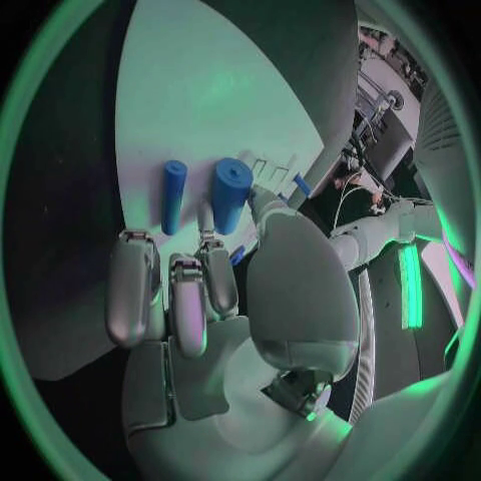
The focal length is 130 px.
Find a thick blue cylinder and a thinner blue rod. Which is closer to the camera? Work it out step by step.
Thick blue cylinder: at (231, 195), depth ≈ 10.5 cm
Thinner blue rod: at (173, 195), depth ≈ 8.2 cm
Comparison: 8.2 < 10.5
Answer: thinner blue rod
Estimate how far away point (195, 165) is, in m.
0.096
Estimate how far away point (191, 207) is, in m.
0.126
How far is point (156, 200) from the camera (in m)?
0.090
